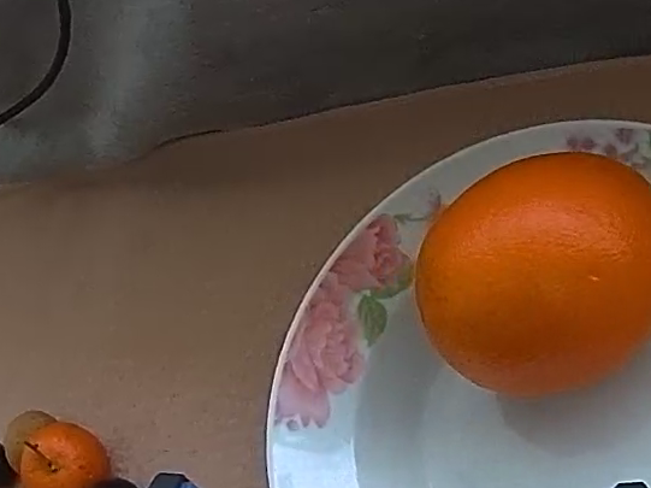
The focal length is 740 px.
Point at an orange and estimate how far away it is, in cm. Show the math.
Pixel: (546, 271)
Opposite edges: (496, 169), (602, 380)
Span in pixels = √((602 - 496)² + (380 - 169)²) = 236 px
Actual span ≈ 6.3 cm
Distance = focal length · actual span / span in pixels = 740 · 6.3 / 236 = 19.8 cm
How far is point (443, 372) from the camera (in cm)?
24.0
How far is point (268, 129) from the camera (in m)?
0.321
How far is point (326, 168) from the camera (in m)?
0.302
